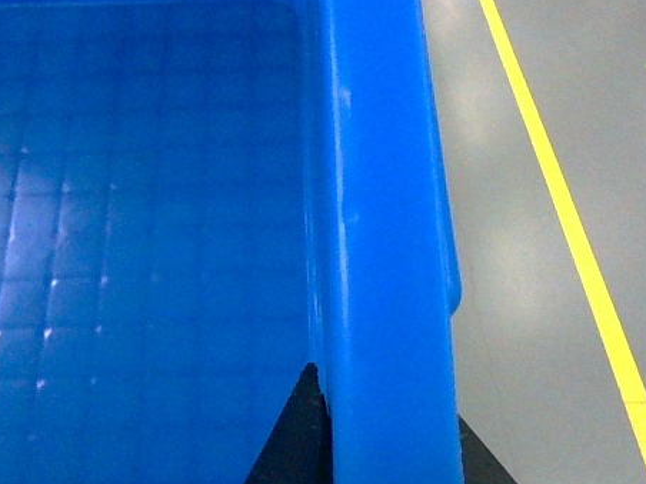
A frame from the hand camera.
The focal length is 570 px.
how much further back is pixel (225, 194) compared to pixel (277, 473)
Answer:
18.2 centimetres
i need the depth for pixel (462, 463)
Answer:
7.3 centimetres
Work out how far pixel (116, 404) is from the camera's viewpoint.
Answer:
22.1 centimetres
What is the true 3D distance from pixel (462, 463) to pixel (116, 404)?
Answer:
18.1 centimetres
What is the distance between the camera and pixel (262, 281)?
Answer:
23.8 centimetres
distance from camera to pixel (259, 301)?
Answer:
23.6 centimetres
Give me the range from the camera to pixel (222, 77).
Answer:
27.3 centimetres
